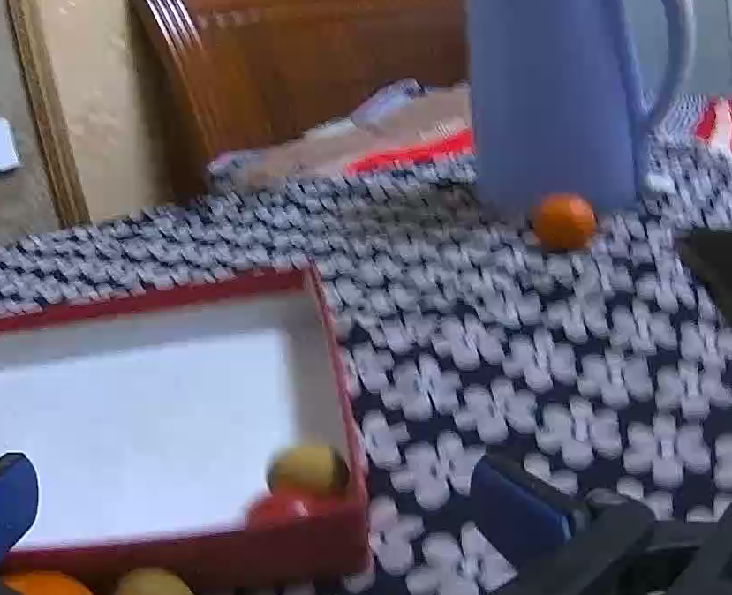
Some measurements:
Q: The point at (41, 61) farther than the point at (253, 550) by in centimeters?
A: 85.8
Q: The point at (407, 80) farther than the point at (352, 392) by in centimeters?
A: 146.4
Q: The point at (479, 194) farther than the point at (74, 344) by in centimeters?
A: 20.7
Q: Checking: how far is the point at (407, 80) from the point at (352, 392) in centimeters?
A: 160.5
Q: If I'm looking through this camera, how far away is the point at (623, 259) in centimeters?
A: 40.0
